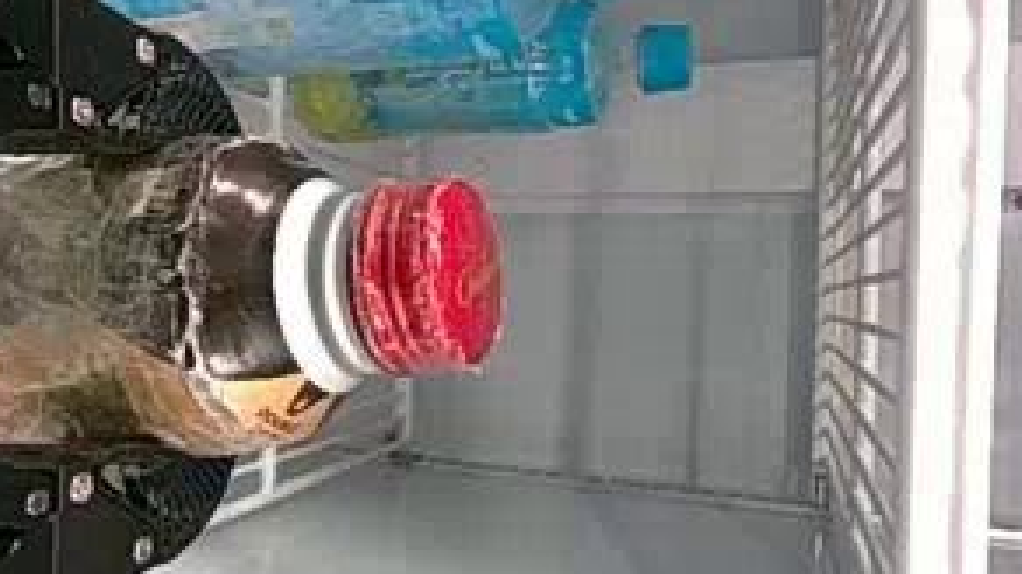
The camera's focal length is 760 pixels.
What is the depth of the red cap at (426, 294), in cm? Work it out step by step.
Actual size ~ 3.0 cm
Endpoints: (421, 188), (431, 374)
Apparent size = sqrt((431 - 421)**2 + (374 - 188)**2) = 186 px
Distance from the camera = focal length * actual size / apparent size = 760 * 3.0 / 186 = 12.3 cm
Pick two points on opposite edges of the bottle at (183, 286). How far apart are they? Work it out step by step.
Actual size ~ 5.5 cm
Endpoints: (183, 141), (183, 449)
Apparent size = 449 - 141 = 308 px
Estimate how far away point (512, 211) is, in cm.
54.2
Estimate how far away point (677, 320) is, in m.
0.509
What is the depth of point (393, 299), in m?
0.116
